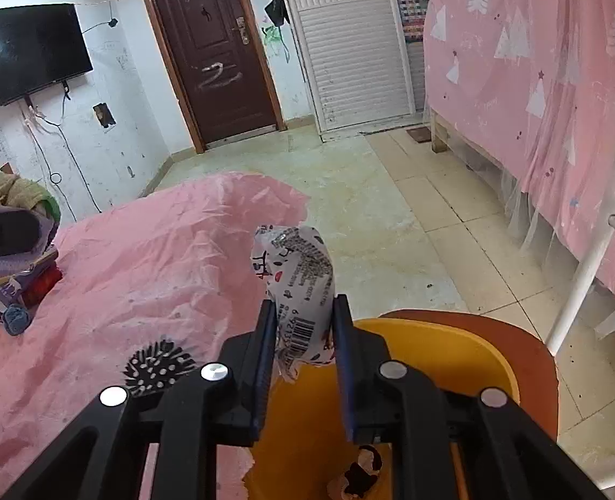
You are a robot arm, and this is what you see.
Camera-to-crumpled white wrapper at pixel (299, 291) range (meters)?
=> 0.12
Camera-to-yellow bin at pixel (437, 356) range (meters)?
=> 0.30
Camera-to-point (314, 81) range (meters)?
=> 2.18
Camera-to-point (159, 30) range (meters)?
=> 2.24
